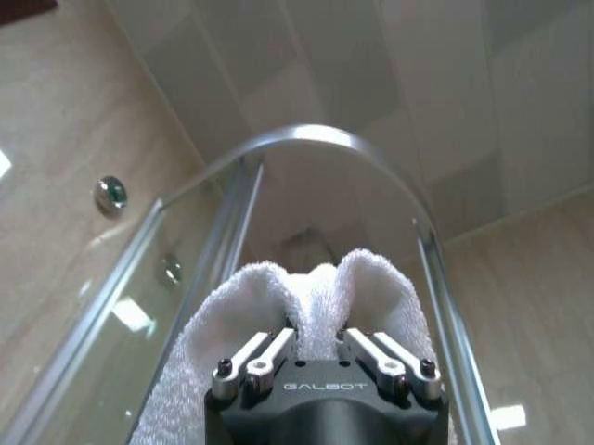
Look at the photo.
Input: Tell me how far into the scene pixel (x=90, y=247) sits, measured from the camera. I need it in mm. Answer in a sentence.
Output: It's about 842 mm away.
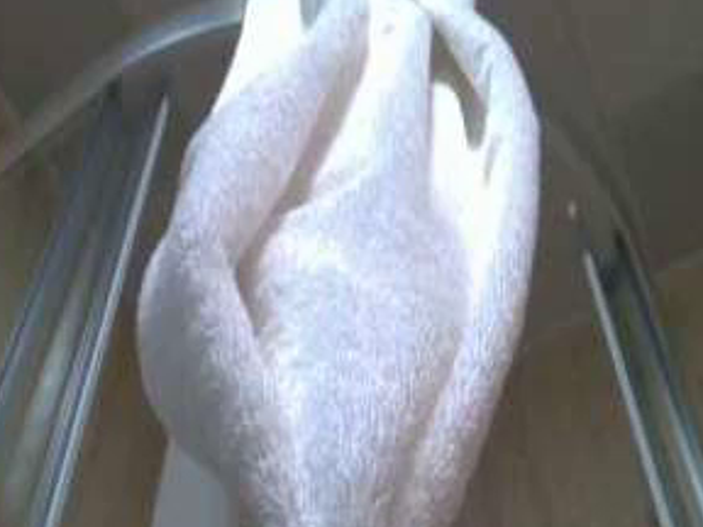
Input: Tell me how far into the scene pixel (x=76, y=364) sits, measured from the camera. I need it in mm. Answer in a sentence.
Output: It's about 628 mm away.
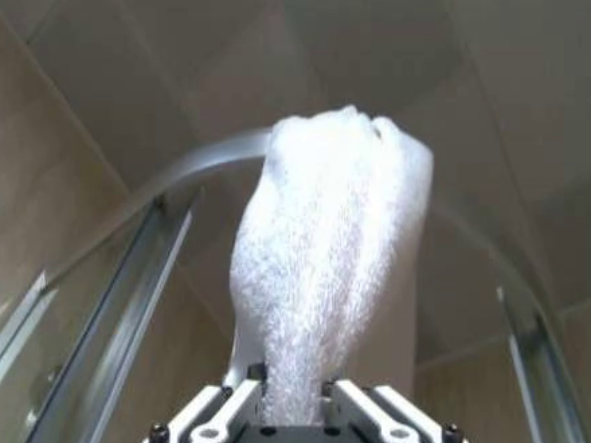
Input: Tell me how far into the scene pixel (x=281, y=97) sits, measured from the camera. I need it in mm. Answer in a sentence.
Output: It's about 1025 mm away.
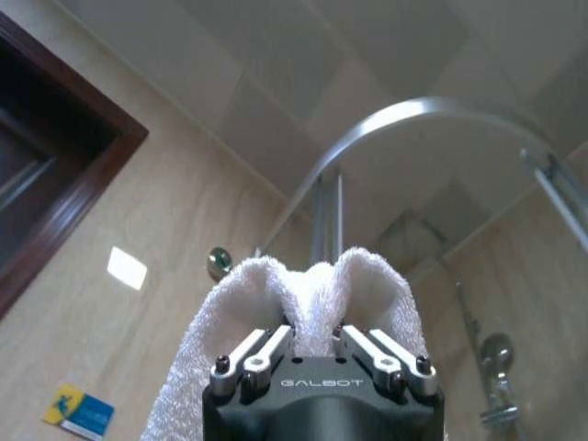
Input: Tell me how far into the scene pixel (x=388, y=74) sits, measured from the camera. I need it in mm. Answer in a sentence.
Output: It's about 1133 mm away.
